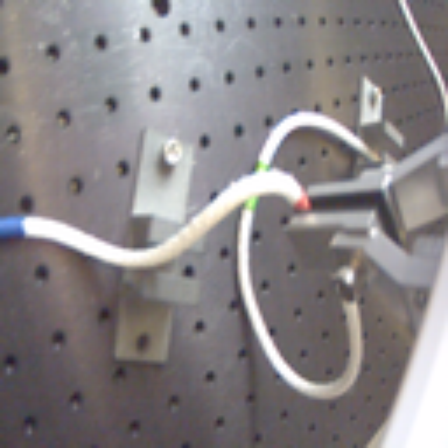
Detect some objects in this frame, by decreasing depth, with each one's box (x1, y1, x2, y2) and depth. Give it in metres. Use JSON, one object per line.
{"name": "gray metal bracket", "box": [357, 77, 406, 154], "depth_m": 0.269}
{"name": "gray metal bracket", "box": [116, 130, 200, 364], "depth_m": 0.153}

